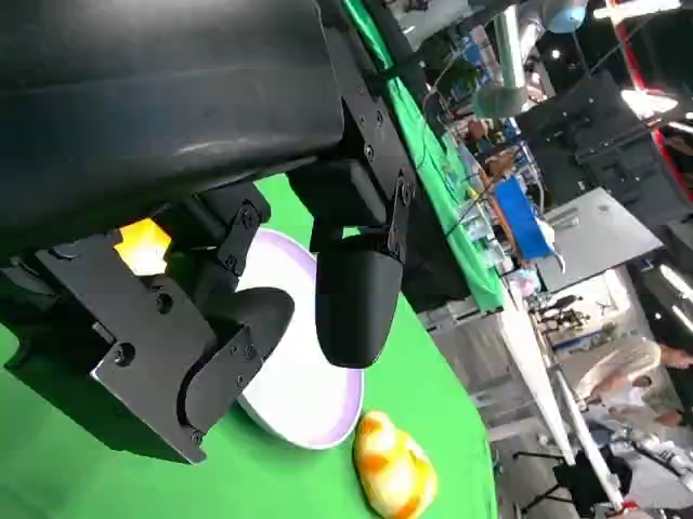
In this picture, how far from the camera is the point at <410, 409>? Measure in meters. A rough figure will do.
Answer: 0.6 m.
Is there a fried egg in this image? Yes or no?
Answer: No.
What's the z-distance of the point at <617, 129> from the camera? Measure in meters. A rough figure will do.
Answer: 2.1 m.
Is the plate at less than 0.86 m from the camera? Yes or no?
Answer: Yes.
